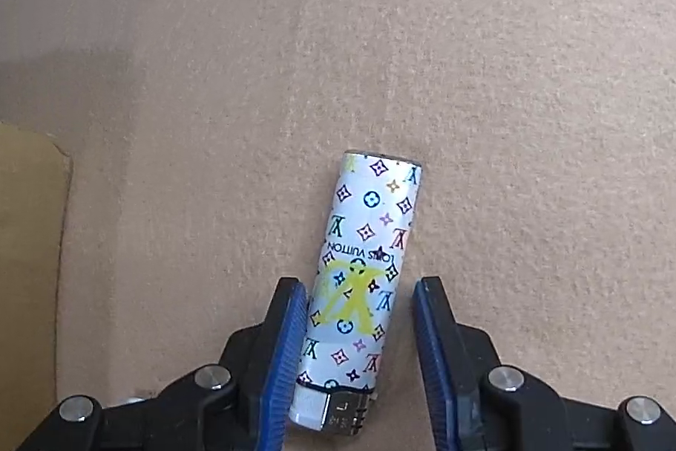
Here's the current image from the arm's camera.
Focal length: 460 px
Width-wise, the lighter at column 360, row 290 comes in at 2.2cm.
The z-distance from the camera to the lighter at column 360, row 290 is 11.6cm.
